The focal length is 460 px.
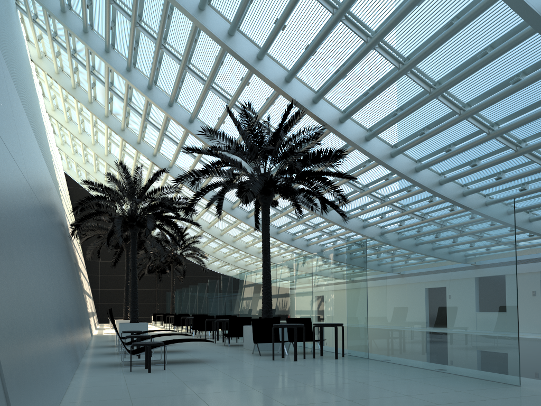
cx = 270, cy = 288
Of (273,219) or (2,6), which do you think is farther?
(273,219)

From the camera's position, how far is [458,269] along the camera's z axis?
7.54m

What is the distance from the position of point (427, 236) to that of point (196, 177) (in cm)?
767

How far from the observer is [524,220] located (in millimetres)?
15627

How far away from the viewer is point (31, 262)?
5817 mm

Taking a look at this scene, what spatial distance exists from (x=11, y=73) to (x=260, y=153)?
227 inches

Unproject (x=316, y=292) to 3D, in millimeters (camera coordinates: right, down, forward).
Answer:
(1264, 90, 12592)

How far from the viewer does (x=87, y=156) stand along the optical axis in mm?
32978

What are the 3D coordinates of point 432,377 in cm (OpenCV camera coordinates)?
(256, 141, 729)

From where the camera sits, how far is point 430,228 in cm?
819

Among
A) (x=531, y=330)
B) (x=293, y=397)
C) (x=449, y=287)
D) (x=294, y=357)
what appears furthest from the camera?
(x=531, y=330)

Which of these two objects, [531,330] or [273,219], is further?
[273,219]

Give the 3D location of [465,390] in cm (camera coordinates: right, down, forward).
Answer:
(259, 135, 611)

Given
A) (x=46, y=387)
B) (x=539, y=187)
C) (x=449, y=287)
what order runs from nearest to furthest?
1. (x=46, y=387)
2. (x=449, y=287)
3. (x=539, y=187)

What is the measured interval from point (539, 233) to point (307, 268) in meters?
8.85

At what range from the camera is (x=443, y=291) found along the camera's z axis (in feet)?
25.8

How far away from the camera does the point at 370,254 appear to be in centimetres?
1007

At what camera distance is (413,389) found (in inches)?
245

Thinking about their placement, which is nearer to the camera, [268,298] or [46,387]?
[46,387]

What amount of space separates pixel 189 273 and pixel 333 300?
32.4 metres

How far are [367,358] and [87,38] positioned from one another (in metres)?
15.5

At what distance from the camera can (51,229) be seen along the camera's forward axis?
1037cm

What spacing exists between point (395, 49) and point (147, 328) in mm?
11875
